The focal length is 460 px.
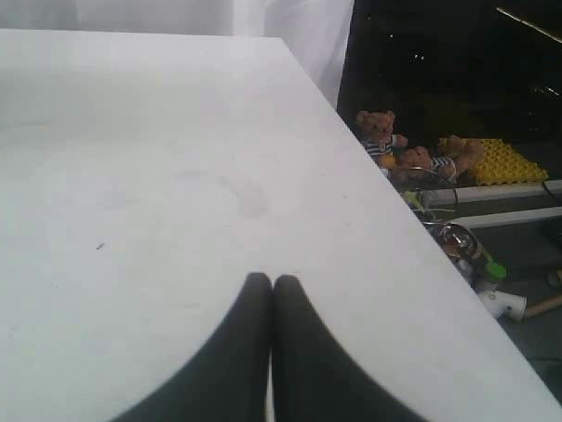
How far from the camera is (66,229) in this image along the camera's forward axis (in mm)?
344

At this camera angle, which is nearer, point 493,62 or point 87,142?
point 87,142

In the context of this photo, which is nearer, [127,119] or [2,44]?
[127,119]

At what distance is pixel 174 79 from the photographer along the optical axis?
0.56m

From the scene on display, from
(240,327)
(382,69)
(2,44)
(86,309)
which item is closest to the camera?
(240,327)

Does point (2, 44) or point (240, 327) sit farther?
point (2, 44)

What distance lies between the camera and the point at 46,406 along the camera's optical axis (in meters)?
0.25

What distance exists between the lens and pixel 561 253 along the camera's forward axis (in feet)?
4.83

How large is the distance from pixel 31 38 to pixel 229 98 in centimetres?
29.2

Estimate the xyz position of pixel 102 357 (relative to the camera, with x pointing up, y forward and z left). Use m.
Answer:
(-0.085, 0.272, 0.104)

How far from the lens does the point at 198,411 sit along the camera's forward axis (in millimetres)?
63

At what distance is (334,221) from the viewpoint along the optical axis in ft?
1.28

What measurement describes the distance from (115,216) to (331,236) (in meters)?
0.17

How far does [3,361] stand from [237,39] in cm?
56.1

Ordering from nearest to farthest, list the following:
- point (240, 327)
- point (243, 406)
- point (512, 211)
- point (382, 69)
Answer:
point (243, 406)
point (240, 327)
point (512, 211)
point (382, 69)

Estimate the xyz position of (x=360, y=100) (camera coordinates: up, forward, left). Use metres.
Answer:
(0.502, 2.063, -0.360)

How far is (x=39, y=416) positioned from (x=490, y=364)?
0.865 ft

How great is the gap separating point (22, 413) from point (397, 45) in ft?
7.96

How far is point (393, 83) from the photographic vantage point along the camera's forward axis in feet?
7.58

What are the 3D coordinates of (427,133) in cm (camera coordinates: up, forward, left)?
(32.6, 193.7, -61.7)

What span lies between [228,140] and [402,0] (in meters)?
2.12

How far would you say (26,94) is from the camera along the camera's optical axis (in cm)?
48.6

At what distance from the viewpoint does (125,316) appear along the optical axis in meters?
0.29
